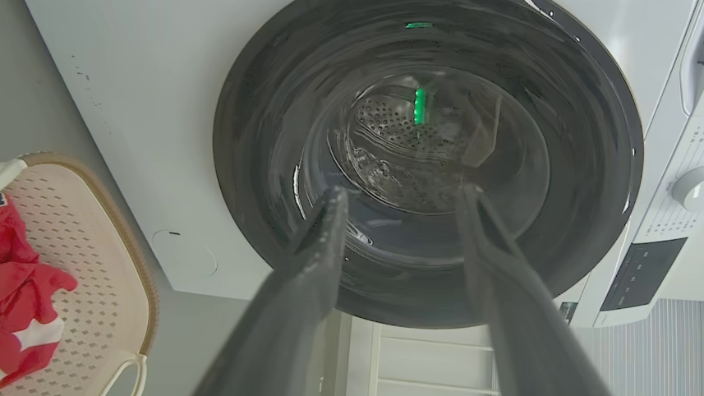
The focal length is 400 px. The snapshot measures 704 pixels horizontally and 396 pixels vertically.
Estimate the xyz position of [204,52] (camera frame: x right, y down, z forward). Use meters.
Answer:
(-0.164, -0.165, 0.469)

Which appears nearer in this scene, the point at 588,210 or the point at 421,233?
the point at 588,210

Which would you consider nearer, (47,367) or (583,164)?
(583,164)

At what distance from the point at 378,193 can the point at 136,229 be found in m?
0.419

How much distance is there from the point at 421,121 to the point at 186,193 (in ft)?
1.209

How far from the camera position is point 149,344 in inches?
21.81

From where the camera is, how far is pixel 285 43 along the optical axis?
405 millimetres

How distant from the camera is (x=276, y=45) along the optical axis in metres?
0.408

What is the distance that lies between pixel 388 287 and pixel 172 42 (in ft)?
1.381

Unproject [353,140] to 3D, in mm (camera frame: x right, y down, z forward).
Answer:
(3, -78, 540)

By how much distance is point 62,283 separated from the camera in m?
0.543

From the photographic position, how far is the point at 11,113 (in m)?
0.517

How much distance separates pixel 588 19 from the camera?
1.114ft

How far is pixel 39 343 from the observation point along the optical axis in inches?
21.15

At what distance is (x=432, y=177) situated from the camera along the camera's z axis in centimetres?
55.3

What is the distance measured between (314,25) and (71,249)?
1.317 feet

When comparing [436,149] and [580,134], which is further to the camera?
[436,149]

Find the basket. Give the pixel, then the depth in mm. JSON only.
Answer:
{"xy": [95, 260], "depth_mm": 535}
